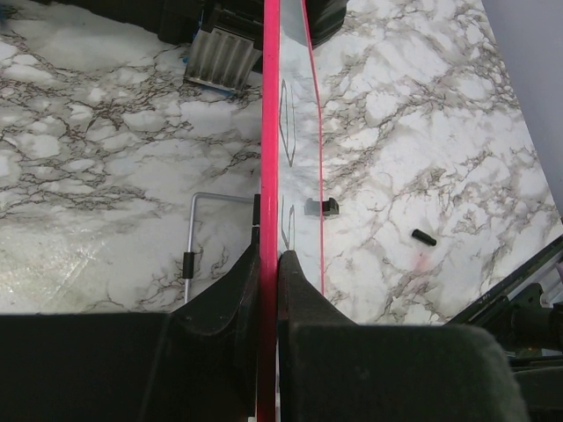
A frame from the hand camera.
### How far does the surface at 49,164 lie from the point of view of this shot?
30.2 centimetres from the camera.

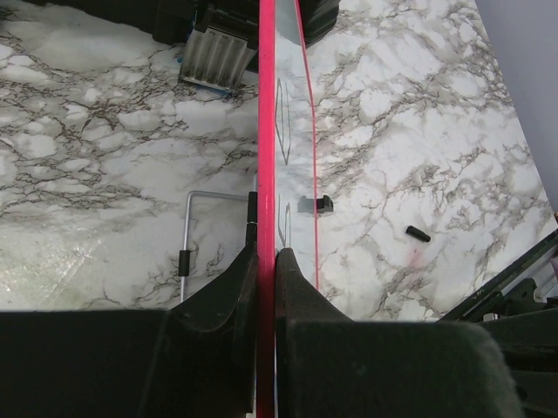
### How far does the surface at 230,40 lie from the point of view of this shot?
32.9 centimetres from the camera.

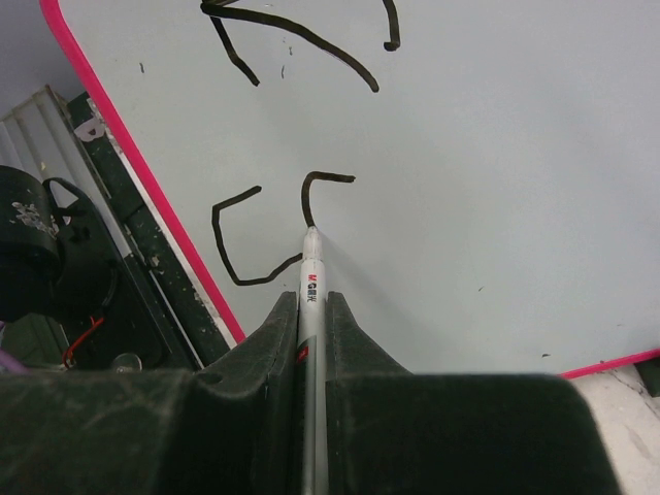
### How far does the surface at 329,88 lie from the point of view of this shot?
15.5 centimetres from the camera.

